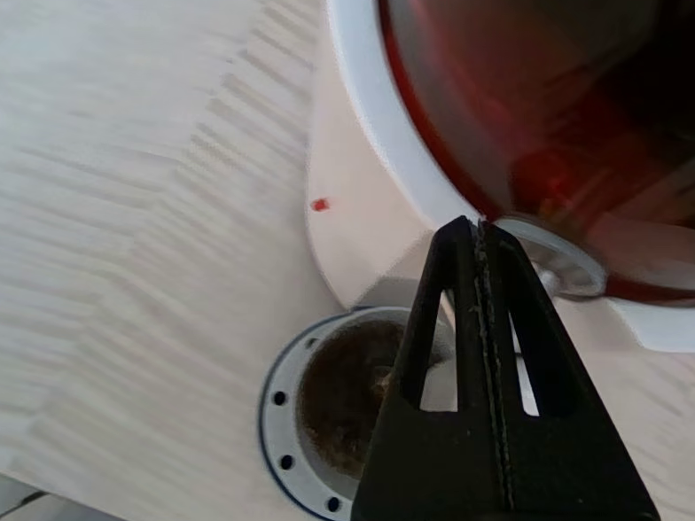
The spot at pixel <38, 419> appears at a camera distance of 35.3 centimeters.
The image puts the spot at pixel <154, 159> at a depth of 38.8 centimeters.
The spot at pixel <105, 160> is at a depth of 38.4 centimeters.
